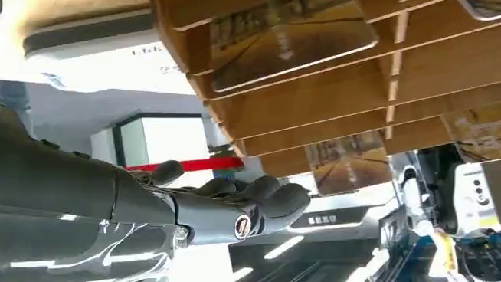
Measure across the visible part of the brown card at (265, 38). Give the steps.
Actual size: about 5.5 cm
Opposite edges: (211, 55), (361, 10)
Apparent size = sqrt((361 - 211)^2 + (55 - 10)^2) = 157 px
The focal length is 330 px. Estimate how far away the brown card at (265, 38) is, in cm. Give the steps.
Depth = focal length * actual size / apparent size = 330 * 5.5 / 157 = 11.6 cm
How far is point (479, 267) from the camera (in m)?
1.731
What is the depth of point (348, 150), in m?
0.249
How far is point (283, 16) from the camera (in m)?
0.126
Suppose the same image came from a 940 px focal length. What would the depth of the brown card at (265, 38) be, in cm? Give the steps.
Depth = focal length * actual size / apparent size = 940 * 5.5 / 157 = 32.9 cm
